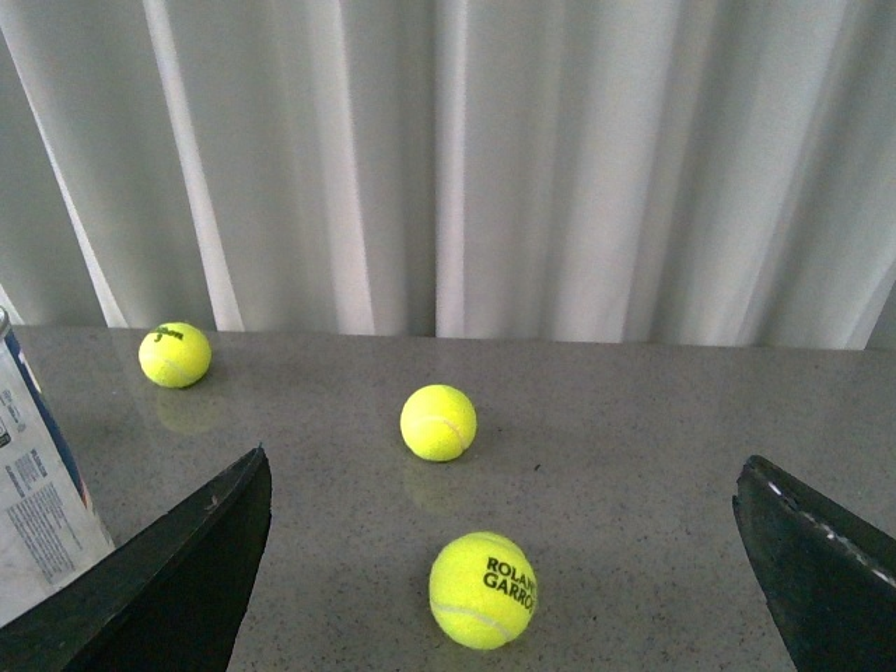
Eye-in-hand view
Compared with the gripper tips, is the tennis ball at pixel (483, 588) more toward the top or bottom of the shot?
bottom
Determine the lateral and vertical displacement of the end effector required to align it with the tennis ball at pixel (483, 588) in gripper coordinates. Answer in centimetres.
1.2 centimetres to the right, 21.9 centimetres down
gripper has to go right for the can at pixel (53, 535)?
no
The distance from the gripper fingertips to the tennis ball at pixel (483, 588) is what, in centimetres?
approximately 25.7 centimetres
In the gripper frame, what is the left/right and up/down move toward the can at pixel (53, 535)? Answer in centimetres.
22.9 centimetres to the left, 17.8 centimetres down
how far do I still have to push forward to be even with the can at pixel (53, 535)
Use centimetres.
approximately 13.6 centimetres
